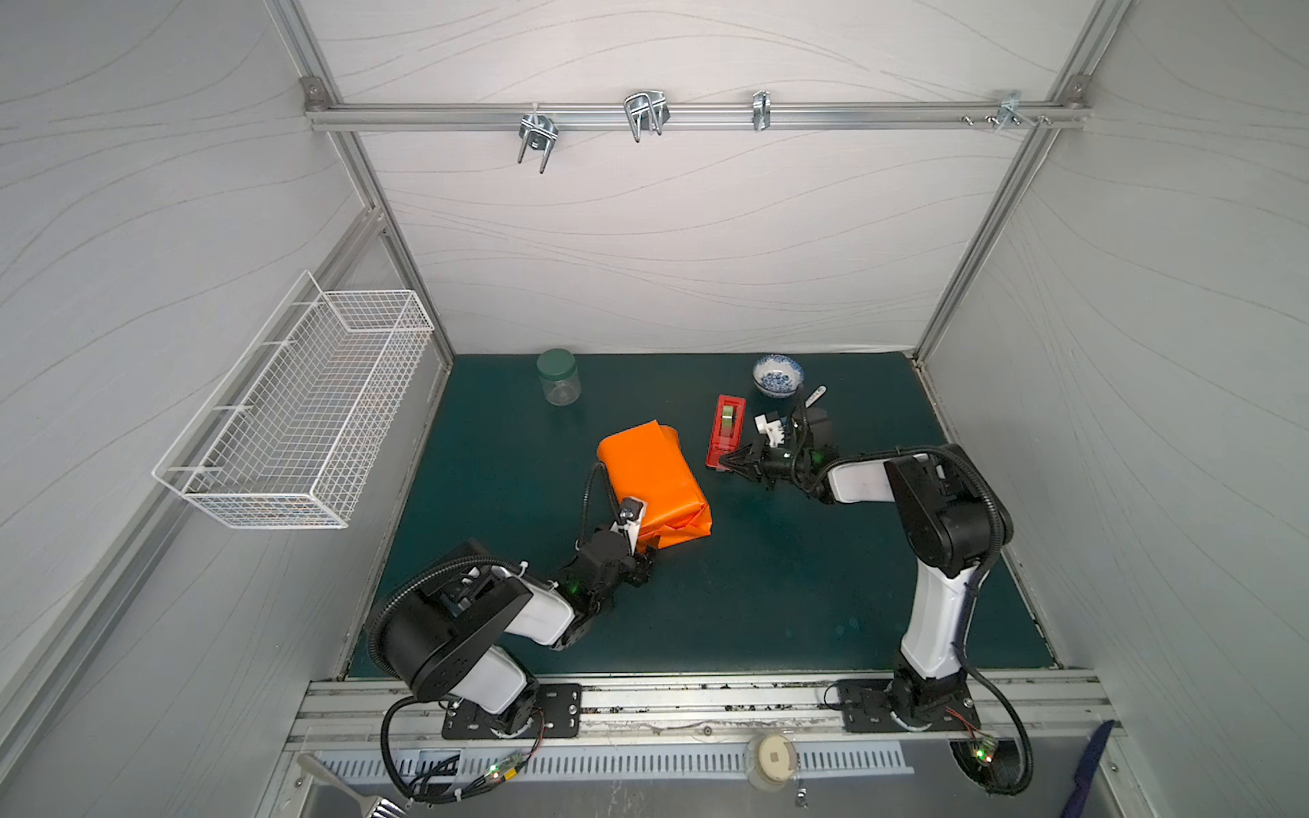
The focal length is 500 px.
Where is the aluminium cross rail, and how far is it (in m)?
(318, 115), 0.787 m
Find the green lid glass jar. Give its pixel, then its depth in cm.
(558, 368), 107.7 cm
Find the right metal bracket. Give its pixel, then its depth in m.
(1009, 110), 0.786 m
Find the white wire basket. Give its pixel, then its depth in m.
(304, 430), 0.704 m
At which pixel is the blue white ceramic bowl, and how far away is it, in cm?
(775, 376), 118.3 cm
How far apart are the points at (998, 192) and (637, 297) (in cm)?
74.5
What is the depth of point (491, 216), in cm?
99.0
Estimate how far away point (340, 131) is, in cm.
83.9
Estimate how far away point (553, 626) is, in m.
0.626
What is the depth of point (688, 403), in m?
1.139
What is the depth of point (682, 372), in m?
1.139
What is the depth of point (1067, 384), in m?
0.839
